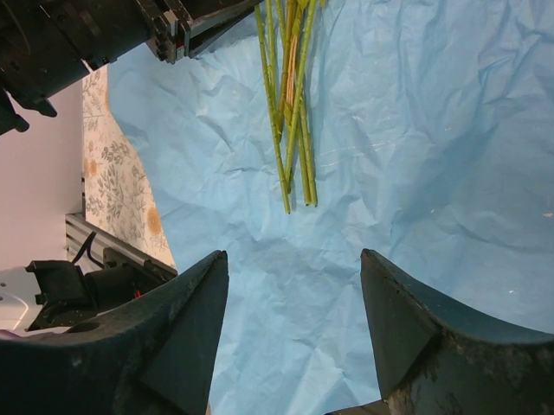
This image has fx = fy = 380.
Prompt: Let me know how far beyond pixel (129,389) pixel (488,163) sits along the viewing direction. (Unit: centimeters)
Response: about 14.4 centimeters

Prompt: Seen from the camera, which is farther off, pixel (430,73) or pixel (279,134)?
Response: pixel (279,134)

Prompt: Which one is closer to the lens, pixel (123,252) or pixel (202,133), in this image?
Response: pixel (202,133)

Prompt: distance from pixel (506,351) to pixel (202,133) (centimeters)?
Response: about 41.3 centimeters

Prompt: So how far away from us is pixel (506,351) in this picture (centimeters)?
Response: about 4.5 centimeters

